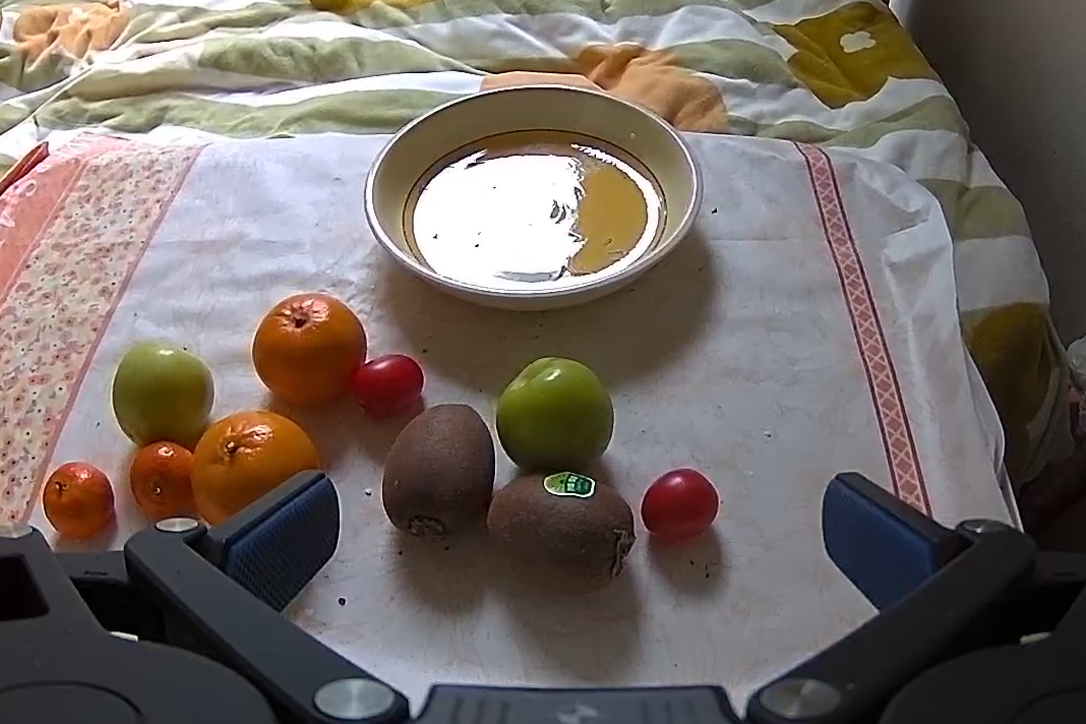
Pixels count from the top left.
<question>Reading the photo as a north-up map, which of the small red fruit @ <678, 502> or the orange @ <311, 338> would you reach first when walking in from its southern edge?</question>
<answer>the small red fruit</answer>
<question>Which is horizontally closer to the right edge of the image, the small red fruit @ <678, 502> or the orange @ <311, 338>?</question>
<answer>the small red fruit</answer>
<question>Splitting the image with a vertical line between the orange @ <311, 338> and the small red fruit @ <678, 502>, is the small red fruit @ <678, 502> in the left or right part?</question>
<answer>right</answer>
